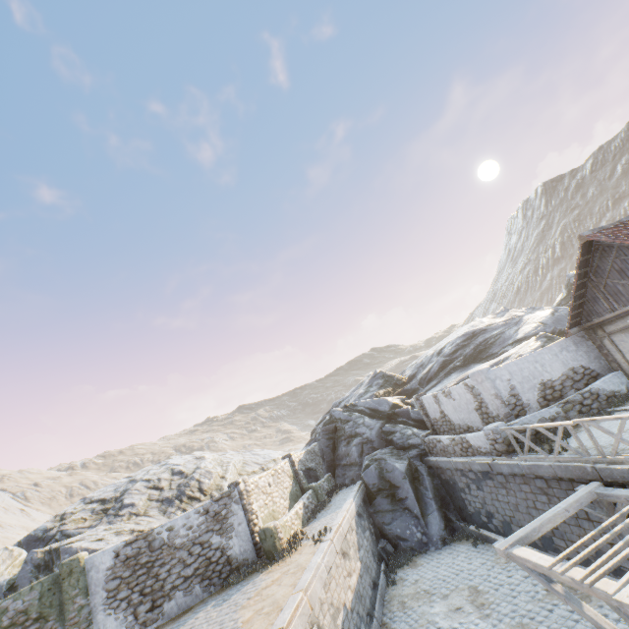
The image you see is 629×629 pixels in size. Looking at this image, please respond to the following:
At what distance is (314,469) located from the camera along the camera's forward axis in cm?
2067

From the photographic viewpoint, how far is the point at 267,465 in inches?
992

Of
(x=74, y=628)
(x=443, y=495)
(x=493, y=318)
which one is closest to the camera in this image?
(x=74, y=628)

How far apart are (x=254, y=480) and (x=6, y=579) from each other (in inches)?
428

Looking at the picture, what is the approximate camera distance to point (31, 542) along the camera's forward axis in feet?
55.3

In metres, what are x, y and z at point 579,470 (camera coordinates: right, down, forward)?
(7.30, 4.30, 8.67)

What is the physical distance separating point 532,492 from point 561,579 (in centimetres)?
603

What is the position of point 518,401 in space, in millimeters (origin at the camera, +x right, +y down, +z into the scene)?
(8288, 3535, 12781)

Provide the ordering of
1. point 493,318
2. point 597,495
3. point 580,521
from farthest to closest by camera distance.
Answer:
point 493,318, point 580,521, point 597,495

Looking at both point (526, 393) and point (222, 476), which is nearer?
point (526, 393)

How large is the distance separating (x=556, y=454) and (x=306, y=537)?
9752 mm

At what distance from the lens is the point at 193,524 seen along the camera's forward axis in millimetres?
12477

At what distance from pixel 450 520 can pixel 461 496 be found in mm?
1539

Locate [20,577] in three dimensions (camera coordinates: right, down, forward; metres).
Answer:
(-12.04, 10.75, 12.86)

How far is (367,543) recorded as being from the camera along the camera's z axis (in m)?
14.5

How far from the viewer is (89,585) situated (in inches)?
430

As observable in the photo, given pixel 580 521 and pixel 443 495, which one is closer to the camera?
pixel 580 521

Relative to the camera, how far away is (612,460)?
7777 mm

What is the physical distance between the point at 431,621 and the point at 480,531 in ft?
15.7

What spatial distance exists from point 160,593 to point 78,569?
295 centimetres

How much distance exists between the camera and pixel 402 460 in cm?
1792

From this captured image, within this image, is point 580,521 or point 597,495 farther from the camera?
point 580,521

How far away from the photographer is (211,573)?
12.0 m
